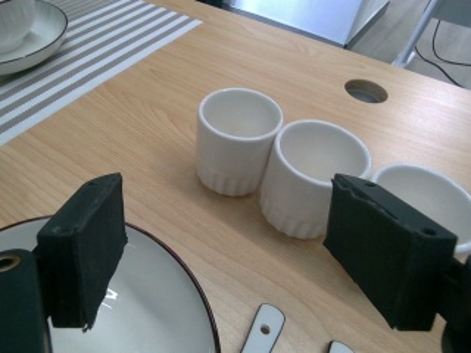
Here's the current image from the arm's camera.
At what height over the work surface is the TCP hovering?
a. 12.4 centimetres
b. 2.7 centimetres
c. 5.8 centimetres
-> a.
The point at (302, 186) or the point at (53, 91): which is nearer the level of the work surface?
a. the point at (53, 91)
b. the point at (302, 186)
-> a.
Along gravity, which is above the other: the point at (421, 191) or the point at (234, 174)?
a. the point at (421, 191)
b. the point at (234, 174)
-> a.
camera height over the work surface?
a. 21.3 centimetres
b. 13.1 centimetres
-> a.
